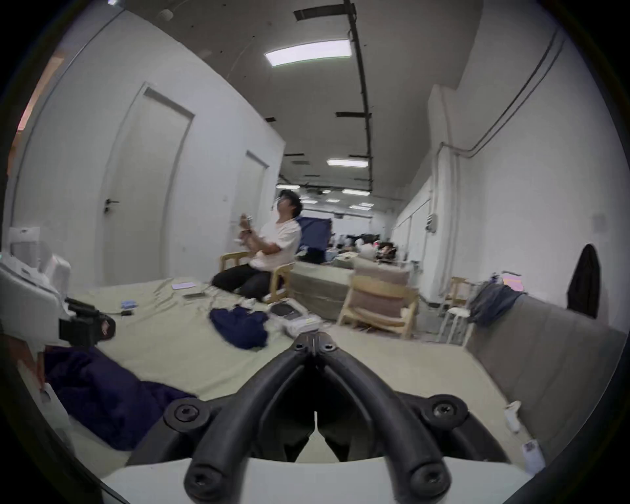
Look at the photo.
Q: Camera-to-point at (444,333) range, in cm? Return JSON.
A: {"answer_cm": 191}
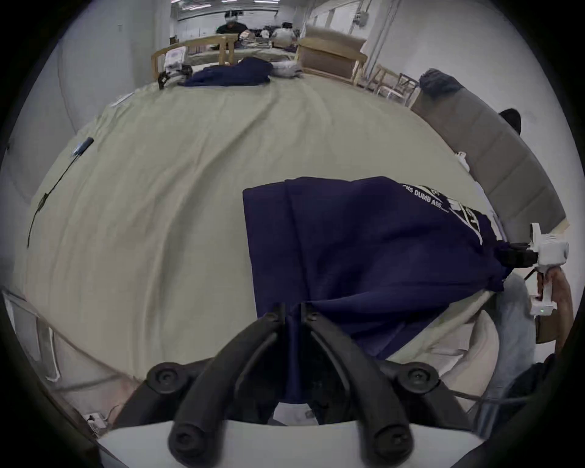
Q: Camera-to-point at (330,152) range, in cm? Return JSON.
A: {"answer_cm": 27}
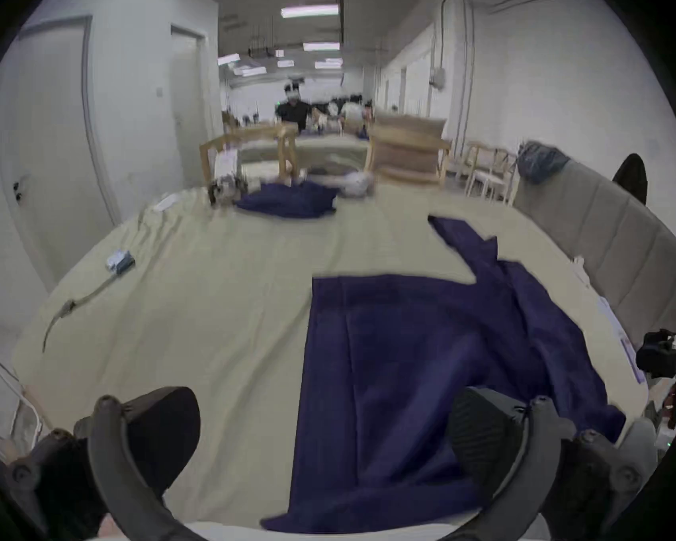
Q: Camera-to-point at (350,107) range, in cm? Return JSON.
A: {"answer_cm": 373}
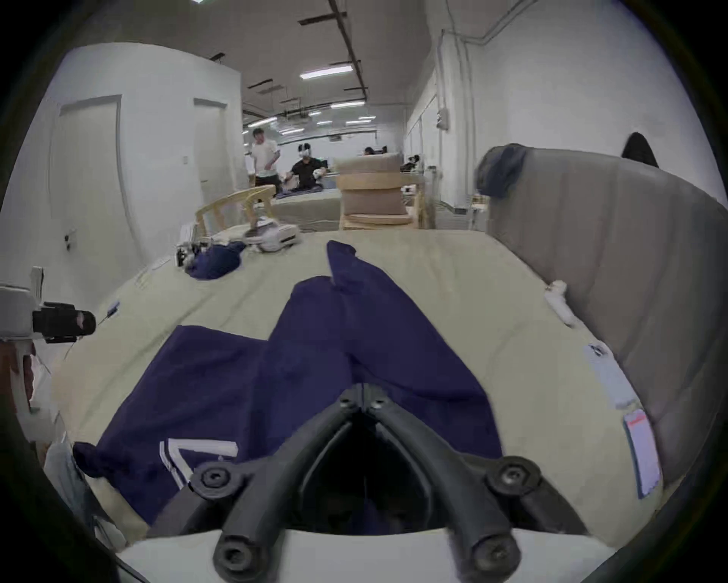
Q: Camera-to-point at (245,411) range, in cm? Return JSON.
A: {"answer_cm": 23}
